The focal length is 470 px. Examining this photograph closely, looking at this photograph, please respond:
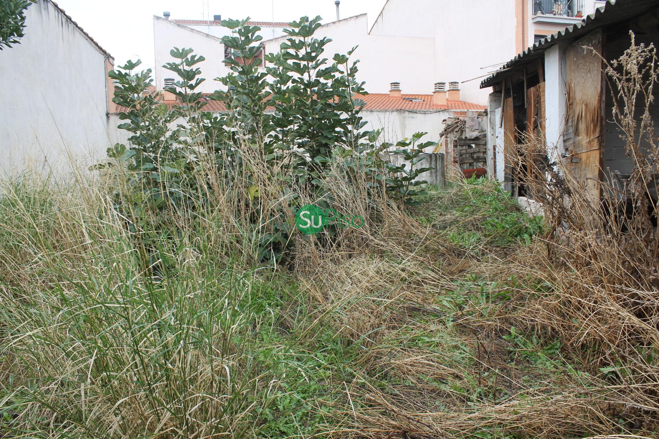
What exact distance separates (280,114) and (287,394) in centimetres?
328

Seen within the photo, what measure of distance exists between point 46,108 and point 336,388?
359 inches

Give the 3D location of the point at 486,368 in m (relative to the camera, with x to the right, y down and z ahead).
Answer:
(0.88, 0.83, 2.61)

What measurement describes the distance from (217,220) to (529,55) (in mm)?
5067

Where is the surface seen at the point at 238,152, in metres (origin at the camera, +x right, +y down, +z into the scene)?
(-0.82, -0.61, 4.19)

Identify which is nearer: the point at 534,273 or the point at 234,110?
the point at 534,273

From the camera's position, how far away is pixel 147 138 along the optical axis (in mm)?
4141

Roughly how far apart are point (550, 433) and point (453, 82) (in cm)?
1998

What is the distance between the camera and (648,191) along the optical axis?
243cm

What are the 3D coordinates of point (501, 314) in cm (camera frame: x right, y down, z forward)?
(116, 64, 313)

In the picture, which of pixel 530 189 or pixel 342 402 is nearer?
pixel 342 402

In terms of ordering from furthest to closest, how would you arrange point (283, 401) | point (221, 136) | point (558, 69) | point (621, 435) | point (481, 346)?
1. point (558, 69)
2. point (221, 136)
3. point (481, 346)
4. point (283, 401)
5. point (621, 435)

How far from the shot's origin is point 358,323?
2877mm

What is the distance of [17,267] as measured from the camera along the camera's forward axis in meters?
2.87

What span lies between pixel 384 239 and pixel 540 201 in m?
1.39

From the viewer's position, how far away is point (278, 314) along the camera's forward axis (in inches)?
118

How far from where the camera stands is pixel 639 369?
7.41 feet

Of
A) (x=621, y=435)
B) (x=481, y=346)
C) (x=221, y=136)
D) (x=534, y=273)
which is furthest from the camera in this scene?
(x=221, y=136)

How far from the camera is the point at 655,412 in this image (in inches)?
79.9

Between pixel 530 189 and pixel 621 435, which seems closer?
pixel 621 435

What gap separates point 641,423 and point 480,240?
2.80 meters

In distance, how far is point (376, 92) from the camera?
22641 mm

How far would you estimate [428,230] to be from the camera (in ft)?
14.9
